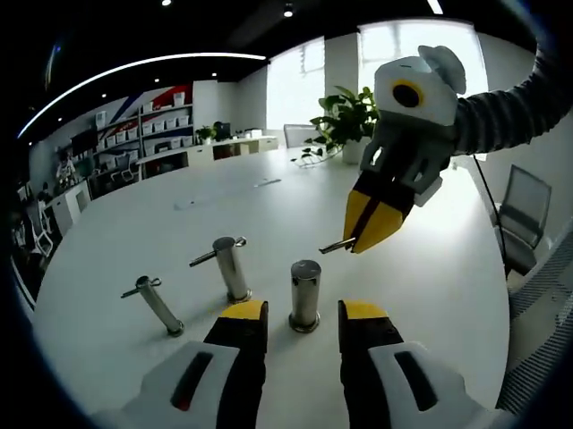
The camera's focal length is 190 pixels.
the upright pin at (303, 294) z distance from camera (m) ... 0.12
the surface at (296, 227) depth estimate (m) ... 0.29
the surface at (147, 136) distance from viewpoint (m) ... 3.18
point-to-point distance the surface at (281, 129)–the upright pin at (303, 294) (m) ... 4.08
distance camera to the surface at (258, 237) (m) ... 0.27
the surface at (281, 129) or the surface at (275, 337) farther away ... surface at (281, 129)
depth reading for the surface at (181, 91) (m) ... 3.54
